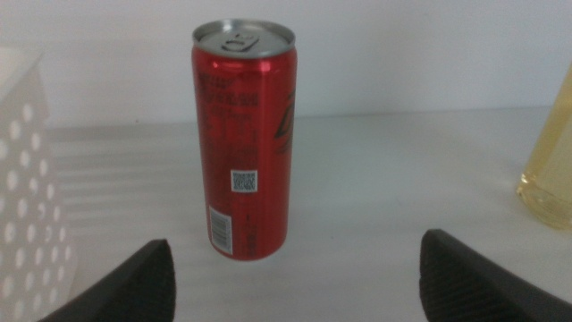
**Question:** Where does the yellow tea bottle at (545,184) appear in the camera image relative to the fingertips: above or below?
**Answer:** above

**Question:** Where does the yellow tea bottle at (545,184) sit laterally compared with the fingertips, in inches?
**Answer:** right by 7.8 in

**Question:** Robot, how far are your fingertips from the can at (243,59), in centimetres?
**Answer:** 10.3 cm

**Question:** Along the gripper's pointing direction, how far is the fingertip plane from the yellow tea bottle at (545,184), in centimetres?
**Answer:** 19.0 cm

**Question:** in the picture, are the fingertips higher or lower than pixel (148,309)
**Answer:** higher

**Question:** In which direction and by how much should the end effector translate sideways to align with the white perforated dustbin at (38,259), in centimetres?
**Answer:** left by 13.3 cm

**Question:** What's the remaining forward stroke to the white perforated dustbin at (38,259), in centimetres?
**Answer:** 7.9 cm

